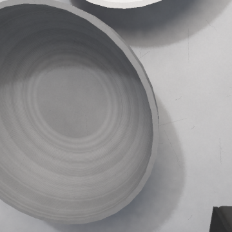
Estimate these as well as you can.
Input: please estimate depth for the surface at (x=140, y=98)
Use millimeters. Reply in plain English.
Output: The range from the camera to the surface at (x=140, y=98) is 180 millimeters.
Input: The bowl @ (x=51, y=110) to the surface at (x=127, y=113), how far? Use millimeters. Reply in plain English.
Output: The actual distance between the bowl @ (x=51, y=110) and the surface at (x=127, y=113) is close to 61 millimeters.
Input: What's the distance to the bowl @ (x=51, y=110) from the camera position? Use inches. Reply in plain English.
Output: From where the picture was taken, the bowl @ (x=51, y=110) is about 8.6 inches away.
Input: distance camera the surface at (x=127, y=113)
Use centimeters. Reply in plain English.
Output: Seen from the camera, the surface at (x=127, y=113) lies at a depth of 19.7 centimeters.
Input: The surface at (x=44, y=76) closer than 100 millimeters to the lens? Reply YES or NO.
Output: NO
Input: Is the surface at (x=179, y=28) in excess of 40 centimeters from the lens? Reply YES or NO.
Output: NO
